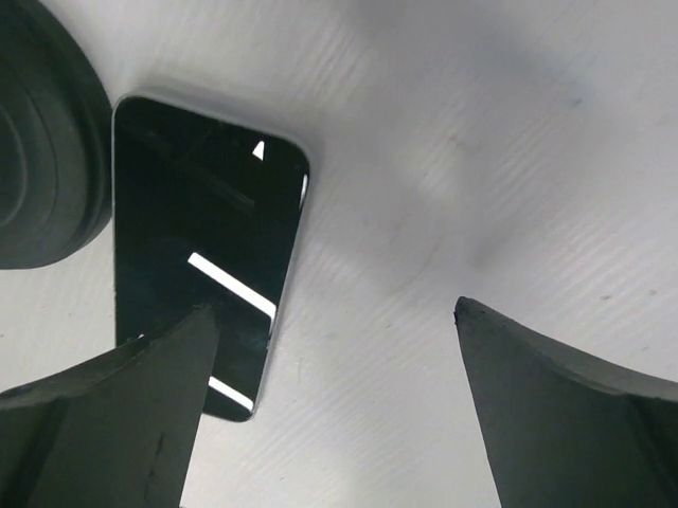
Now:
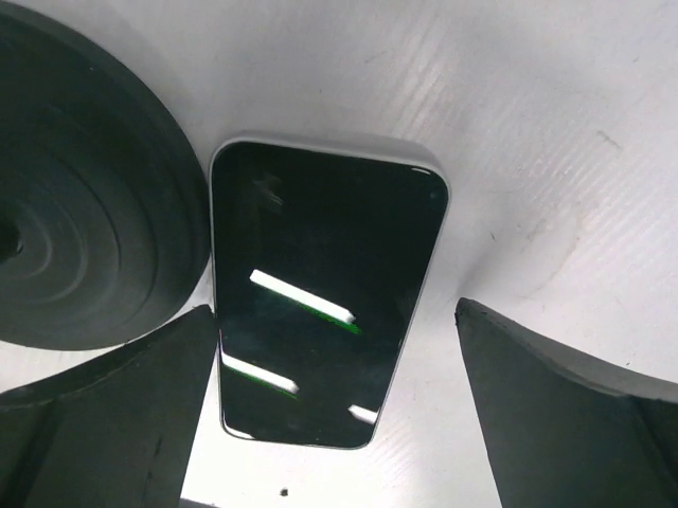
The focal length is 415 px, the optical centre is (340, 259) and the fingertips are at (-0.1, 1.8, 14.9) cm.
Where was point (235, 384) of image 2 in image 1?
[126, 328]
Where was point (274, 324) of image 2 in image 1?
[164, 274]
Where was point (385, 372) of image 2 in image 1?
[262, 340]
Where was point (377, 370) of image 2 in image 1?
[256, 338]
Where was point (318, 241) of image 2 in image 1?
[200, 198]
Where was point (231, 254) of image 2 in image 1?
[129, 199]
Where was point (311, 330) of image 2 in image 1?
[195, 282]
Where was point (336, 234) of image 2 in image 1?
[218, 191]
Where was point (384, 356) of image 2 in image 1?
[261, 323]
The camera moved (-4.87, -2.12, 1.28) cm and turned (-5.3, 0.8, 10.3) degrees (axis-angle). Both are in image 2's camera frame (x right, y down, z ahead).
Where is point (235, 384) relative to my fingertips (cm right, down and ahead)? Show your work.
In image 1: (126, 328)
Lens distortion: small
With the camera's turn undone = (126, 328) rotated by (5.3, -0.8, -10.3) degrees = (134, 327)
Parallax in x = 134 - 235 = -101 px
Pixels from centre = 134 - 340 = -206 px
Depth = (focal length * move right - pixels from centre * move ahead) / parallax = (415 * (-4.87) - (-206) * 1.28) / (-101) = (-2021.05 - (-263.68)) / (-101) = -1757.37 / (-101) = 17.4 cm
Right of the camera = (x - centre x) * depth / focal length = (235 - 340) * 17.4 / 415 = -4.4 cm
Down from the camera = (y - centre y) * depth / focal length = (384 - 259) * 17.4 / 415 = 5.2 cm
Offset = (right, down, depth) - fingertips = (-4.4, 5.2, 17.4) - (-0.1, 1.8, 14.9) = (-4.3, 3.4, 2.5) cm
Would the fingertips close on that exact spot? no
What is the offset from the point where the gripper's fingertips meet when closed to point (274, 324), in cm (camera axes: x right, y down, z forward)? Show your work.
In image 1: (164, 274)
Lens distortion: small
With the camera's turn undone = (164, 274) rotated by (5.3, -0.8, -10.3) degrees = (160, 268)
Parallax in x = 160 - 274 = -114 px
Pixels from centre = 160 - 340 = -180 px
Depth = (focal length * move right - pixels from centre * move ahead) / parallax = (415 * (-4.87) - (-180) * 1.28) / (-114) = (-2021.05 - (-230.4)) / (-114) = -1790.65 / (-114) = 15.7 cm
Right of the camera = (x - centre x) * depth / focal length = (274 - 340) * 15.7 / 415 = -2.5 cm
Down from the camera = (y - centre y) * depth / focal length = (324 - 259) * 15.7 / 415 = 2.5 cm
Offset = (right, down, depth) - fingertips = (-2.5, 2.5, 15.7) - (-0.1, 1.8, 14.9) = (-2.4, 0.7, 0.8) cm
Would the fingertips close on that exact spot? maybe
